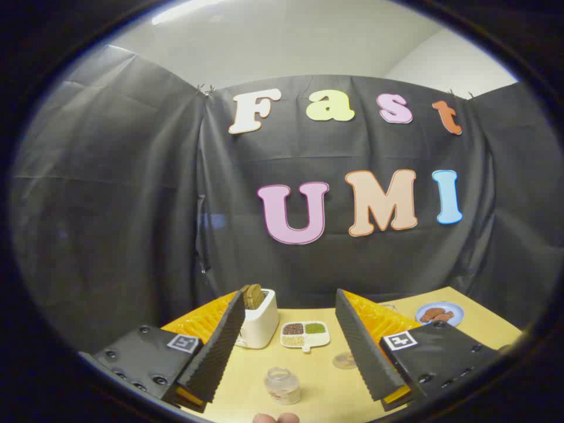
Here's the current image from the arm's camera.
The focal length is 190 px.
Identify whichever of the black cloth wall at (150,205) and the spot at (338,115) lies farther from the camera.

The spot at (338,115)

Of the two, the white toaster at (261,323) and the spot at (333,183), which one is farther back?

The spot at (333,183)

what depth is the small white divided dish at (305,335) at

19.8 inches

